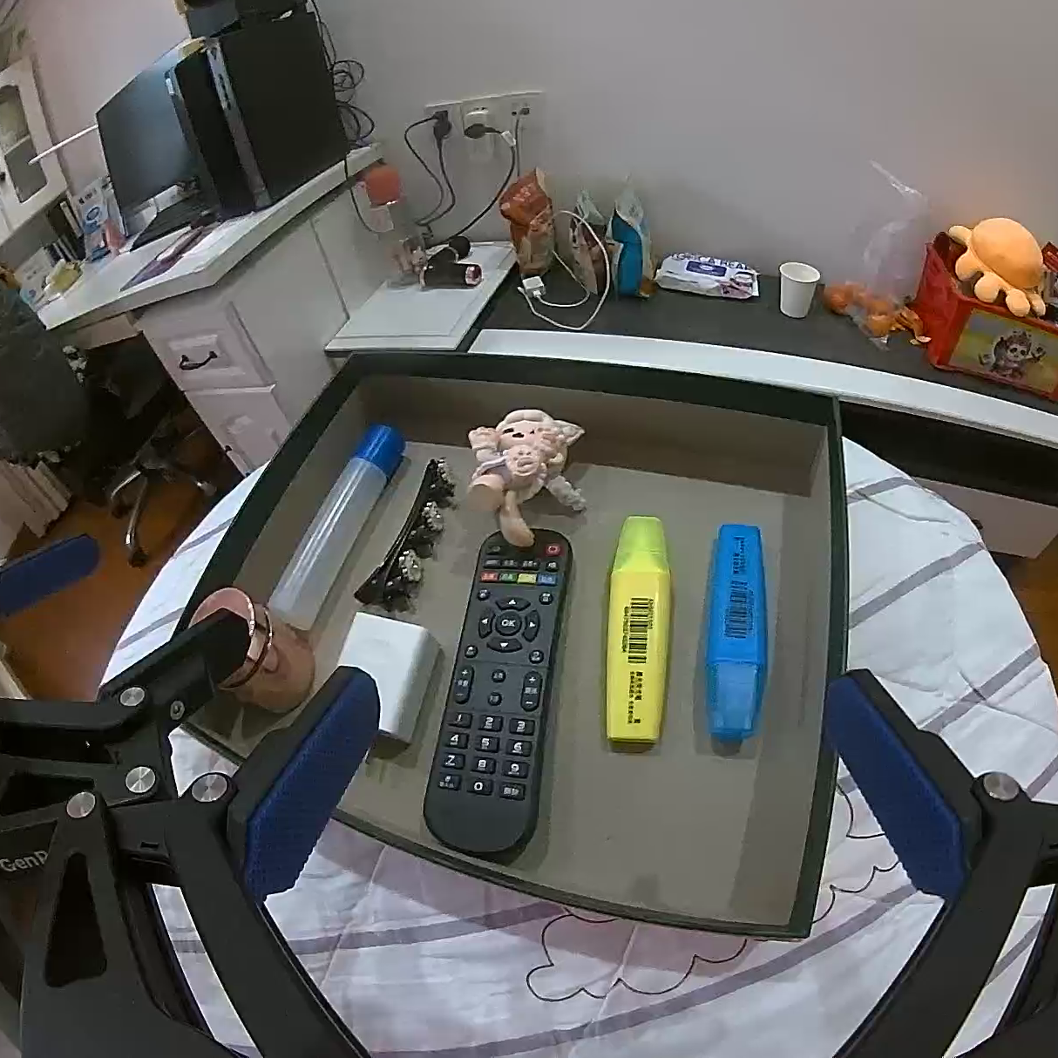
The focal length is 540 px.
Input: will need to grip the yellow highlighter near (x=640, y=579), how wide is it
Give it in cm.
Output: 2.6 cm.
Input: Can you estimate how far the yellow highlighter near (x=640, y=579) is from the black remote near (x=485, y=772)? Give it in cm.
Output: 10.4 cm.
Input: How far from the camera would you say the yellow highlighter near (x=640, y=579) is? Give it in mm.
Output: 231 mm.
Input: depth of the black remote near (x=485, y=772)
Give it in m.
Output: 0.187 m.
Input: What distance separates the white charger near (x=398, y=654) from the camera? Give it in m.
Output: 0.212 m.
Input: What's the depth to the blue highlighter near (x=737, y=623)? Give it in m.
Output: 0.218 m.
